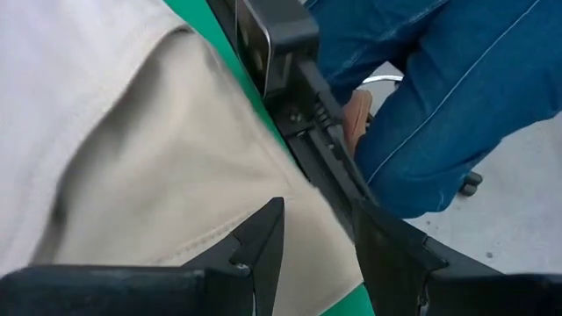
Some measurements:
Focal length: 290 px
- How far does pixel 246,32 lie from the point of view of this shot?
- Pixel 246,32 sits about 15.2 cm away.
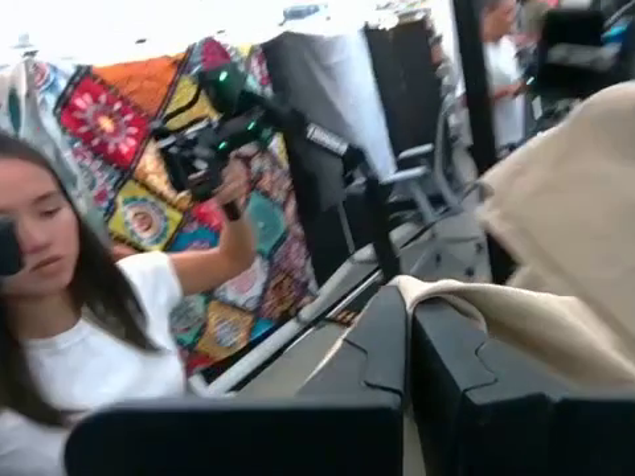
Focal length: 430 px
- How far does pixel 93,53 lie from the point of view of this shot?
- Pixel 93,53 sits about 217.8 cm away.
